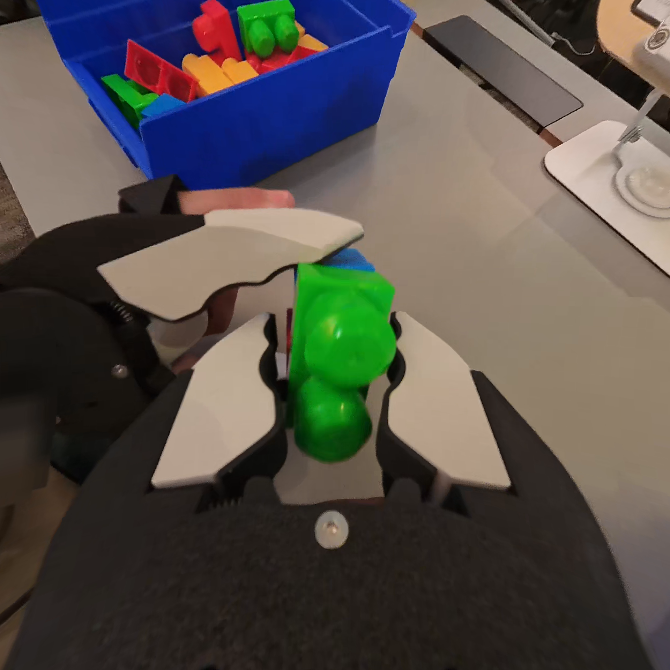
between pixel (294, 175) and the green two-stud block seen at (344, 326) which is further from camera pixel (294, 175)
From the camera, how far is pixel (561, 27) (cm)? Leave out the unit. 184.3
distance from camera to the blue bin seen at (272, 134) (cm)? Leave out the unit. 27.8
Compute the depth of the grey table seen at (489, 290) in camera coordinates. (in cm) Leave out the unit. 29.4
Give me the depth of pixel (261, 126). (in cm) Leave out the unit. 26.3
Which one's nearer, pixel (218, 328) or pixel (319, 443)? pixel (319, 443)
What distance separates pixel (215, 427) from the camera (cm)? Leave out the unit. 7.2
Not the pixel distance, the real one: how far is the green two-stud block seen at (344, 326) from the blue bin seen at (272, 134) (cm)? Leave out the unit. 29.1
